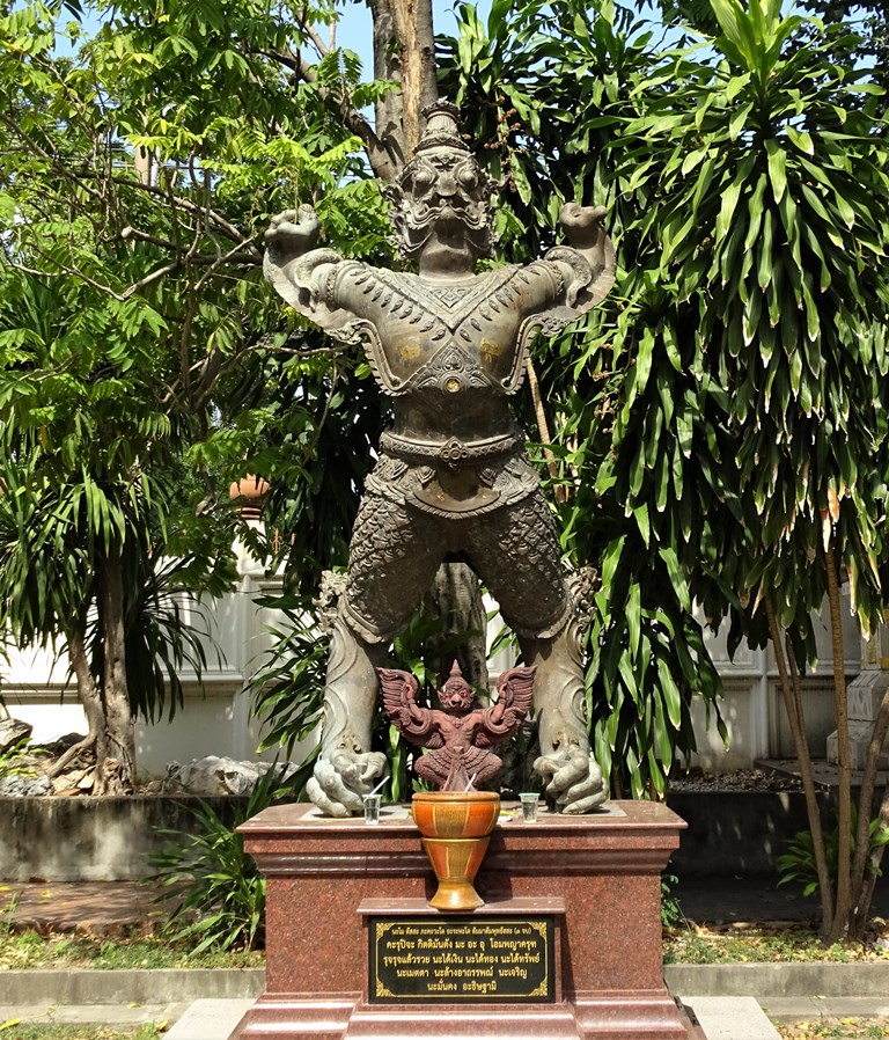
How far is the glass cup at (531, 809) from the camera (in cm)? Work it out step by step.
Edges: (529, 792), (529, 822)
Actual size ~ 11.2 cm
Size in pixels = 822 - 792 = 30 px
Focal length ~ 1230 px
Depth = focal length * actual size / size in pixels = 1230 * 11.2 / 30 = 459.2 cm
